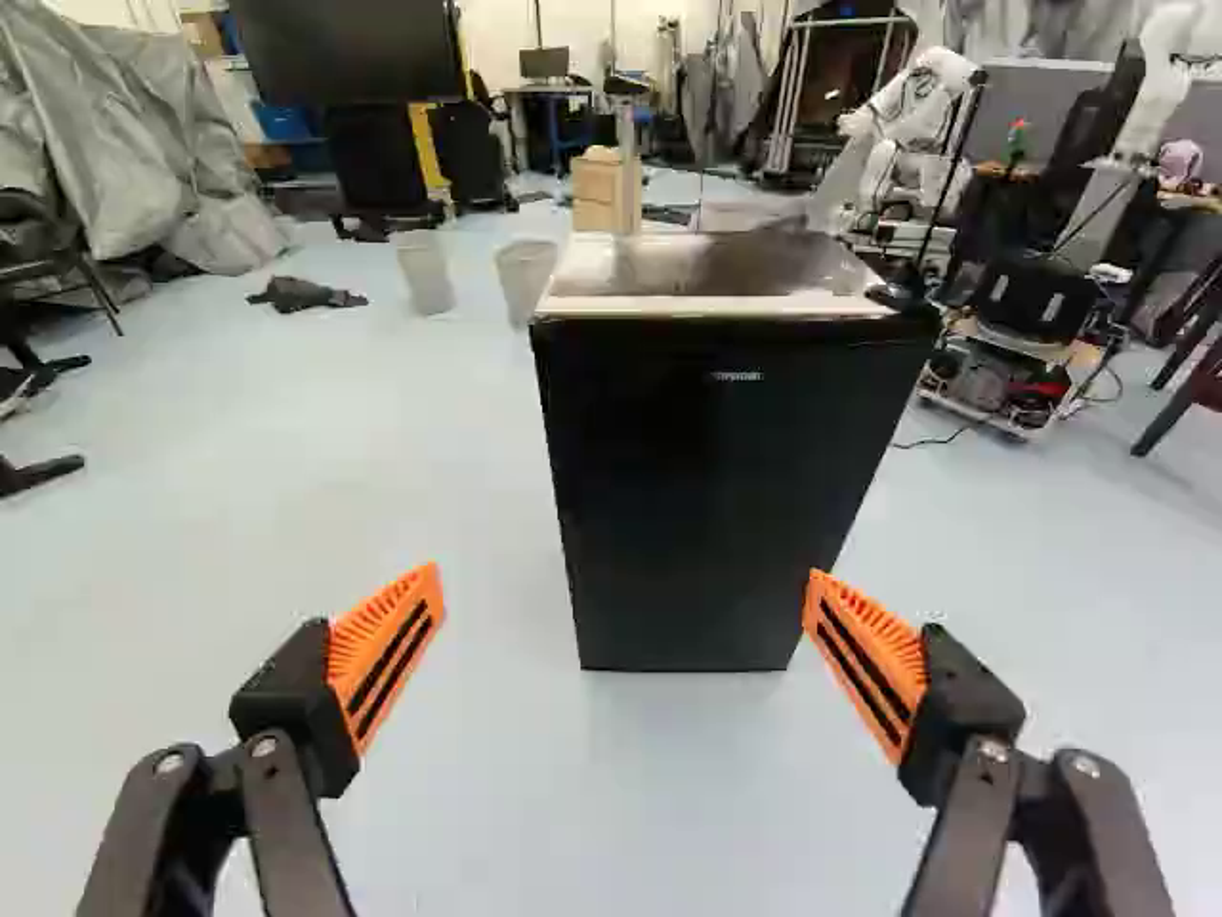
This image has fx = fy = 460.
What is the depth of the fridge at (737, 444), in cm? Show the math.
Real size ≈ 45.8 cm
Opposite edges: (548, 462), (894, 431)
Size in pixels = √((894 - 548)² + (462 - 431)²) = 347 px
Distance = focal length · real size / size in pixels = 460 · 45.8 / 347 = 60.7 cm
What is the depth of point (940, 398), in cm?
173.3
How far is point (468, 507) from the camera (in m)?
1.396
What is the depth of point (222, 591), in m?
1.156
